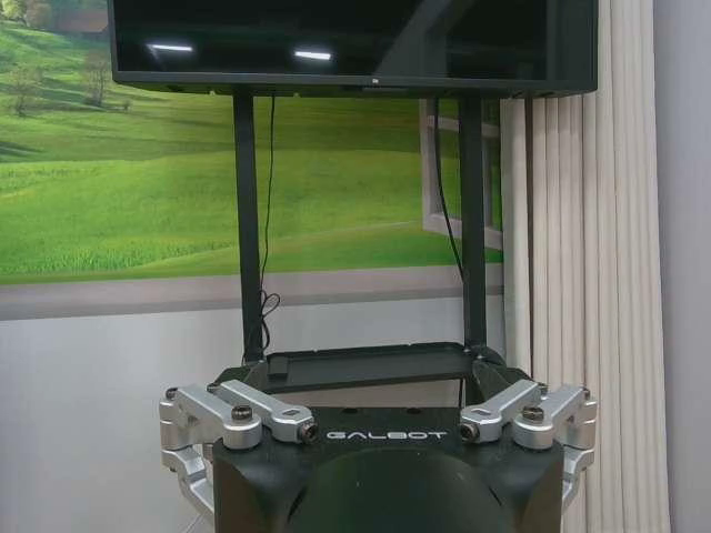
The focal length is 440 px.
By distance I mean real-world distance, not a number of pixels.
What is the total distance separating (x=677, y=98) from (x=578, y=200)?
32.6 centimetres

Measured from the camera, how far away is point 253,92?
2.844 feet

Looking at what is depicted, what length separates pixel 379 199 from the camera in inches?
43.34

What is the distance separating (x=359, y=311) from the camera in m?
1.111

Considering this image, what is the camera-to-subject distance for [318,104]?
106.7 cm

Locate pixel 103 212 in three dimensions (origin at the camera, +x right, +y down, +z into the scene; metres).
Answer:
(-0.591, -0.137, 1.033)

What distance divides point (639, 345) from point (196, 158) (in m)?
1.163

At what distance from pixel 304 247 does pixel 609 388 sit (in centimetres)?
81.3

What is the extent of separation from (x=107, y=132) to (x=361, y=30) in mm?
644

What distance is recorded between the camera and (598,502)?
1.048 meters

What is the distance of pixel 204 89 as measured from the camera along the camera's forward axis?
83.5 cm

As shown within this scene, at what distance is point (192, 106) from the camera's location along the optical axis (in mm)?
1042

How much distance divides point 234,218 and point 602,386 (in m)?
0.979

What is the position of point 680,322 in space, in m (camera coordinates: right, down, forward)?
(0.786, 0.126, 1.026)

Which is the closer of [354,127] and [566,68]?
[566,68]

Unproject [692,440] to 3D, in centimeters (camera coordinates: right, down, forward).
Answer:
(80.6, 40.2, 101.6)

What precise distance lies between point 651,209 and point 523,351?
0.458m

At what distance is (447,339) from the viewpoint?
1.141 metres

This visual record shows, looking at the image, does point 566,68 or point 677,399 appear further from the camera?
point 677,399

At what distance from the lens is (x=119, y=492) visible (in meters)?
1.073
